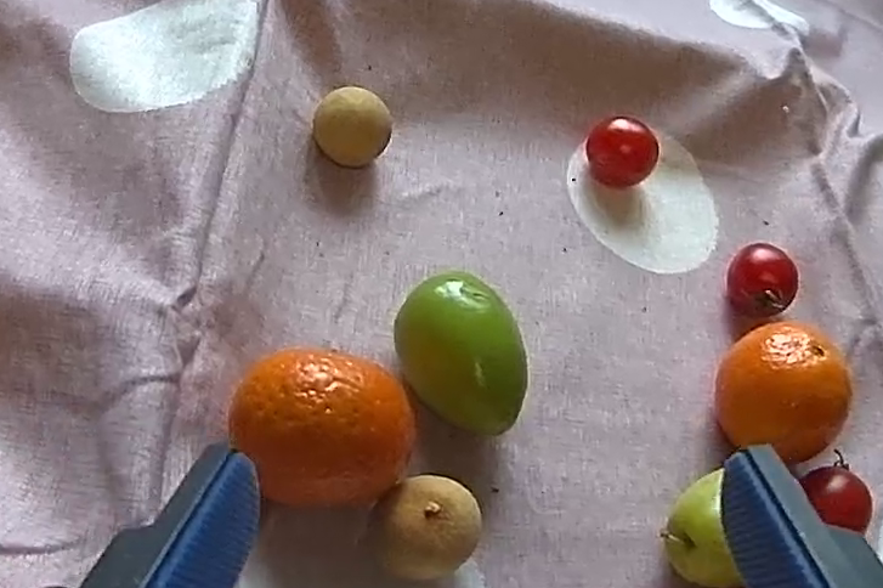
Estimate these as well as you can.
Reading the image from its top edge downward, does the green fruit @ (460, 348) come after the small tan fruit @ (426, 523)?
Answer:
No.
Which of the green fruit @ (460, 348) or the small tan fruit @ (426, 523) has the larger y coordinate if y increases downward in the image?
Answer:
The small tan fruit.
